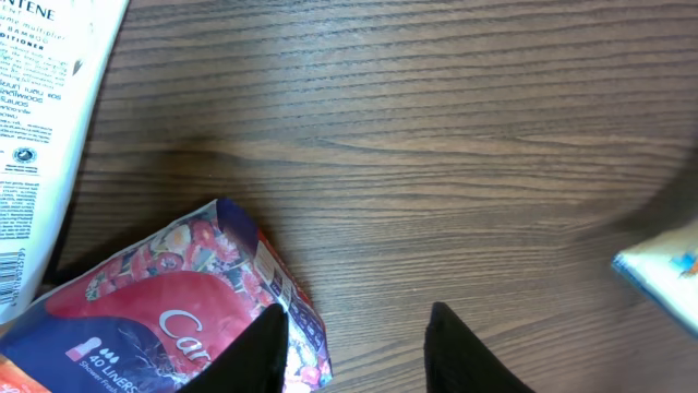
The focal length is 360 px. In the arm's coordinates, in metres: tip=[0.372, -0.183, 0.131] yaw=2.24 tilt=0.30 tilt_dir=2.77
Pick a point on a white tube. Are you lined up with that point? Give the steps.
White tube: pixel (57, 32)
Spot straight below the gripper: (292, 186)
Gap right in the picture ≈ -0.099 m
Gap up in the picture ≈ 0.082 m
Picture right, in the arm's axes = (cos(yaw), sin(yaw)) = (cos(2.24), sin(2.24)) = (-0.620, 0.784)
Picture up, in the arm's axes = (-sin(yaw), cos(yaw)) = (-0.784, -0.620)
Move = gap right × picture right + gap up × picture up = -0.099 × (-0.620, 0.784) + 0.082 × (-0.784, -0.620) = (-0.003, -0.128) m
Goal = tip + move = (0.372, -0.183) + (-0.003, -0.128) = (0.369, -0.311) m
Length of the move = √((-0.003)² + (-0.128)²) = 0.128 m
Lined up (within 0.02 m)? 0.128 ≥ 0.02, so no
